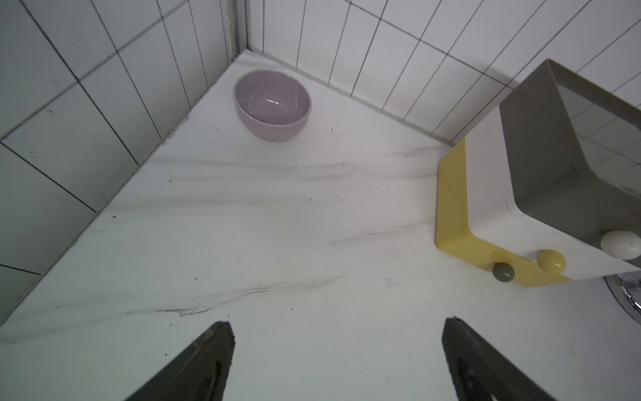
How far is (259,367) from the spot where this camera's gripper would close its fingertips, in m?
0.20

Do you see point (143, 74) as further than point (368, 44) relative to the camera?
No

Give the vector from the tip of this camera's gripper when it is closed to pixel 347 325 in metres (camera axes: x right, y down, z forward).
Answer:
(0.022, 0.097, 0.191)

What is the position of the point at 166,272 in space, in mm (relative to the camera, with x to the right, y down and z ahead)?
(-186, 75, 253)

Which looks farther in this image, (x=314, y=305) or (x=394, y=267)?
(x=394, y=267)

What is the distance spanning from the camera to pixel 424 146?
484 millimetres

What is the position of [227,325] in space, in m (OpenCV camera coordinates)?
(-0.042, 0.047, 0.092)

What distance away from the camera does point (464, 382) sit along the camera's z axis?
78 mm

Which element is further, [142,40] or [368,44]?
[368,44]

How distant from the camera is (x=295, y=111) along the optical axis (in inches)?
15.31

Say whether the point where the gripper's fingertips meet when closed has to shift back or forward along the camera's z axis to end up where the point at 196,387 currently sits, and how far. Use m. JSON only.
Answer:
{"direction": "back", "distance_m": 0.021}

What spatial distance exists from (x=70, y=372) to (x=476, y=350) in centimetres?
32.6

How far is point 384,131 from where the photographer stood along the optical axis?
1.535ft

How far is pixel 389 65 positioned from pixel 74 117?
0.49 meters

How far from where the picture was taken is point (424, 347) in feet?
1.00

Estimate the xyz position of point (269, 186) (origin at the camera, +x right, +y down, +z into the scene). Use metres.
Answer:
(-0.090, -0.021, 0.334)

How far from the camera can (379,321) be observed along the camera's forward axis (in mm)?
301

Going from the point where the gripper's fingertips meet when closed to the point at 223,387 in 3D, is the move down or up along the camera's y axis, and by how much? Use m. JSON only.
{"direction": "down", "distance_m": 0.019}

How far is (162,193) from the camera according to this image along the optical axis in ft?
0.94

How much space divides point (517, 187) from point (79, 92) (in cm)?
51.2

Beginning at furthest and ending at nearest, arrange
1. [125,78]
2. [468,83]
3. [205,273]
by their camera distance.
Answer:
1. [468,83]
2. [125,78]
3. [205,273]

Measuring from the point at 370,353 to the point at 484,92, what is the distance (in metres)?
0.49

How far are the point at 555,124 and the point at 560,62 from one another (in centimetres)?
24.0

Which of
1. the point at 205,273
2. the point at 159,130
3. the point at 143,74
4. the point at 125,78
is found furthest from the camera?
the point at 159,130

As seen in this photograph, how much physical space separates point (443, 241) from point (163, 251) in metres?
0.39

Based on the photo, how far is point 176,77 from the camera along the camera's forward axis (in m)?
0.37

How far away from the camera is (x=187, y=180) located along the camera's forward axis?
0.994 ft
